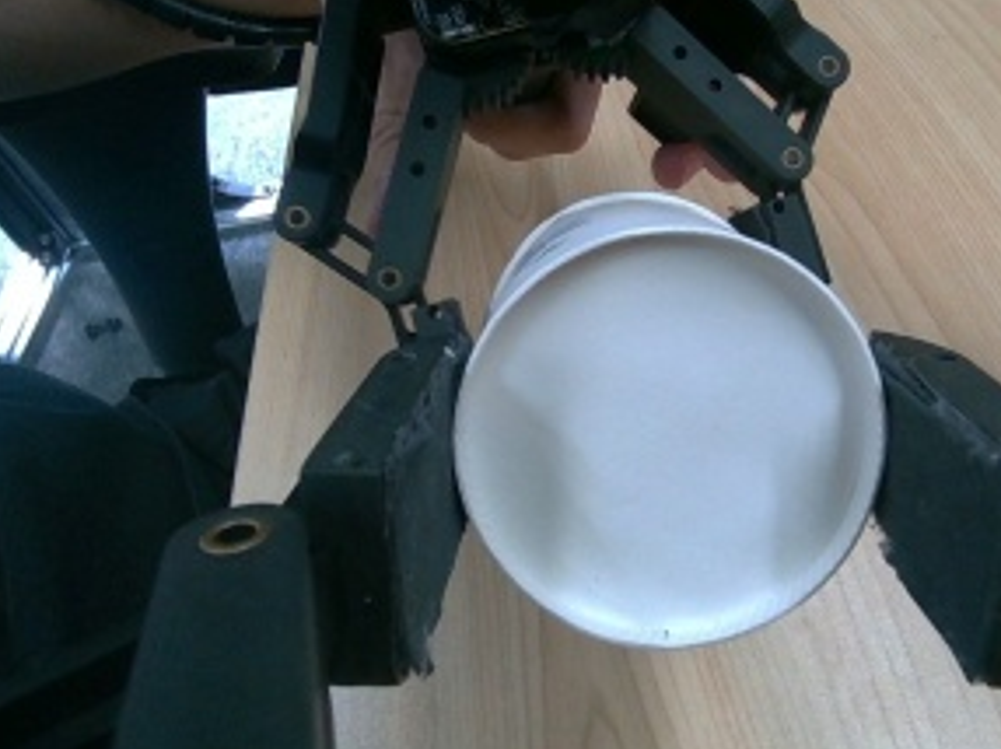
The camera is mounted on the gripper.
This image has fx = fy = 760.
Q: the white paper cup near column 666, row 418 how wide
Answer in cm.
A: Approx. 4.9 cm
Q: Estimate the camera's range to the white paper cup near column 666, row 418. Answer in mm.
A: Approx. 88 mm
